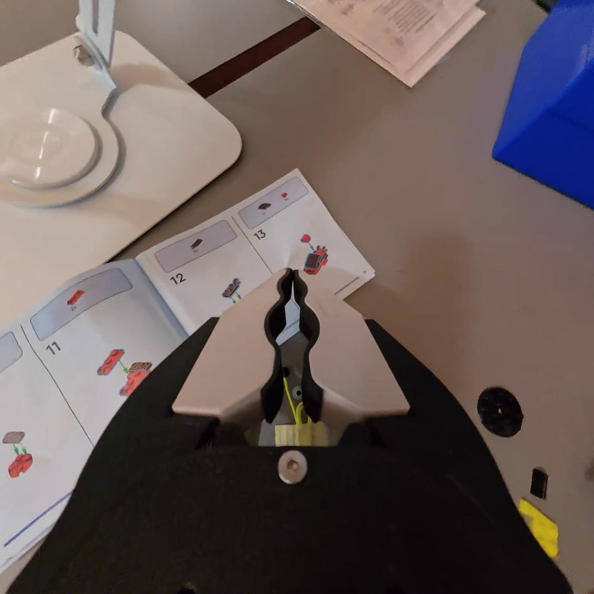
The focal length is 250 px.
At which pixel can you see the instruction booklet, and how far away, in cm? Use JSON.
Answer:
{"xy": [205, 273], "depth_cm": 17.1}

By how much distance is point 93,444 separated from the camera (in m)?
0.131

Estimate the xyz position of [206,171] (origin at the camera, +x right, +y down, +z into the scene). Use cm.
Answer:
(-6.8, -9.4, 18.8)

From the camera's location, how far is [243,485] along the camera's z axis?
47mm

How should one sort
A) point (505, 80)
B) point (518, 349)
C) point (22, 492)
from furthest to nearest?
point (505, 80), point (518, 349), point (22, 492)

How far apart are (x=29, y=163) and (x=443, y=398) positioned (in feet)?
0.848

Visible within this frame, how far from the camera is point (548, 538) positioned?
15.7 cm

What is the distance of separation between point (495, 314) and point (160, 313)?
24.4cm

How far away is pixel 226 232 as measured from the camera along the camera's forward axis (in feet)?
0.595

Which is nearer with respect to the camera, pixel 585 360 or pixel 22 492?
pixel 22 492

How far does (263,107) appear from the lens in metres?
0.215

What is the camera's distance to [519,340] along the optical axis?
7.63 inches

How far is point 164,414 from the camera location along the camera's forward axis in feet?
0.208

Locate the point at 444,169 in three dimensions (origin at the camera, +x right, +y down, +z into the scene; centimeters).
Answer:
(13.5, -11.6, 22.7)

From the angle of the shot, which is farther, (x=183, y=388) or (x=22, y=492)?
(x=22, y=492)

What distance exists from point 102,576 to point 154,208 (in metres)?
0.186

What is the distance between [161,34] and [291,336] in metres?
0.285

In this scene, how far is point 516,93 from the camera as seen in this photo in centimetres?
25.0
